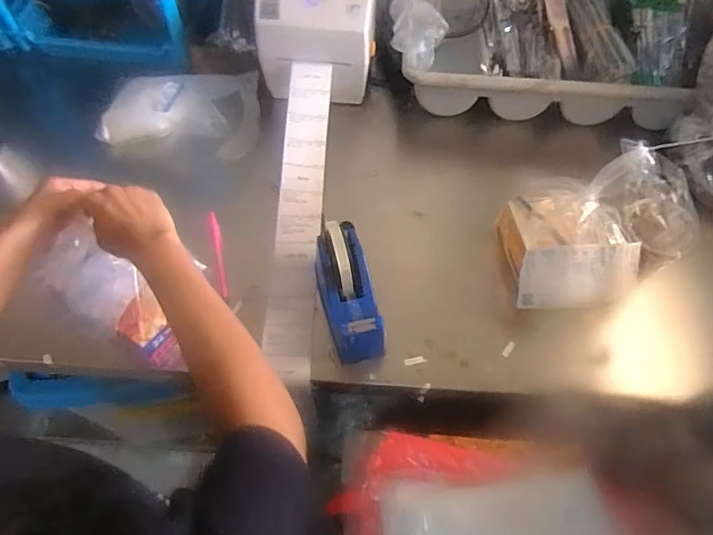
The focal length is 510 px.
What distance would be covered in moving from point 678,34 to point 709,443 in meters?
0.668

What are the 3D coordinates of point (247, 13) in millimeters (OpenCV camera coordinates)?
(-163, -385, 819)

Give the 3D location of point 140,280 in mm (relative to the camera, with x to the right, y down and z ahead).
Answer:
(-257, 18, 623)

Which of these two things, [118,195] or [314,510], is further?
[314,510]

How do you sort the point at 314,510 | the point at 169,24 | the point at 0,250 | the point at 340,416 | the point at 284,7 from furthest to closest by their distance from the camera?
the point at 169,24 → the point at 284,7 → the point at 340,416 → the point at 314,510 → the point at 0,250

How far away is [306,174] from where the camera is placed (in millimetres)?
798

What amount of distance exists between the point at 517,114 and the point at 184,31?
0.584 meters

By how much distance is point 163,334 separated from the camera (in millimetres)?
616

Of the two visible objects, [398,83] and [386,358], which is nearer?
[386,358]

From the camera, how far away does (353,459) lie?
1.905 feet

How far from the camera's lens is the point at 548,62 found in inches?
34.55

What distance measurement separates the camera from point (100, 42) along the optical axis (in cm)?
97.1

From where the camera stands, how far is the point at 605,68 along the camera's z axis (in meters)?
0.817

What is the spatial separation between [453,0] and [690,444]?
2.818 ft

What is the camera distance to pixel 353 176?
2.790ft

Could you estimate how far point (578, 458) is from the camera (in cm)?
55.8

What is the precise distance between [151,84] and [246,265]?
1.173 feet

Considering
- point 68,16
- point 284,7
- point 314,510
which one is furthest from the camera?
point 68,16

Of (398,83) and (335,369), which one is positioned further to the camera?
(398,83)

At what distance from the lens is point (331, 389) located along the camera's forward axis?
62.9 centimetres

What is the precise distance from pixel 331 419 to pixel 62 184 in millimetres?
389

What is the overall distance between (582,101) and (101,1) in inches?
33.87

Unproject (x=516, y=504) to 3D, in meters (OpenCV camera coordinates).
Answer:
(0.179, 0.266, 0.540)
